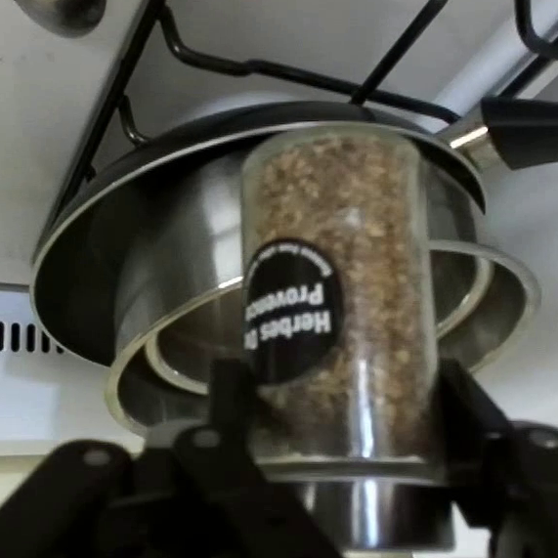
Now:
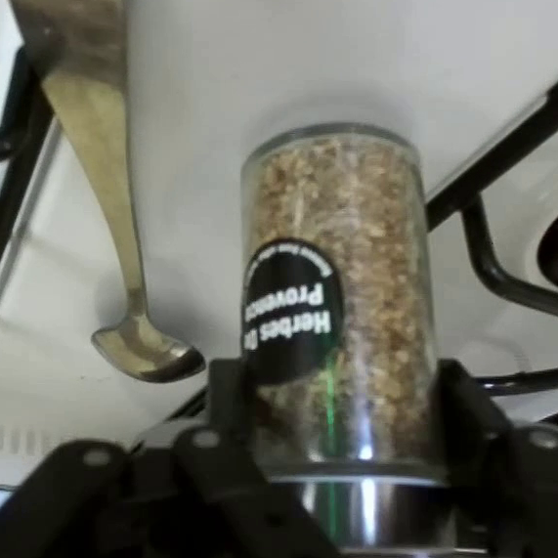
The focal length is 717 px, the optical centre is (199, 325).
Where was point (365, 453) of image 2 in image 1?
moved
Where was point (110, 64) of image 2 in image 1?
out of view
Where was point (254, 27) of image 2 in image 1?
out of view
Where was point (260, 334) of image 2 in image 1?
moved
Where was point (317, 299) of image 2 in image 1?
moved
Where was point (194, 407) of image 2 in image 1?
[106, 115]
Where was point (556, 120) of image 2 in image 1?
out of view
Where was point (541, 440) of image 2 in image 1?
on the gripper
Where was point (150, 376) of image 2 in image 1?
[56, 22]
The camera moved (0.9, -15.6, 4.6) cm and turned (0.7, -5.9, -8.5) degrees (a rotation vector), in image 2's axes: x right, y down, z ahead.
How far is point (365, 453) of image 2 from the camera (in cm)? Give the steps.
Same point in image 1: it moved, so can't triangulate
Depth ≈ 14.2 cm
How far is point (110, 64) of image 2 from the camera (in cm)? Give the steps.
Same point in image 1: out of view, so can't triangulate
Depth ≈ 14.7 cm
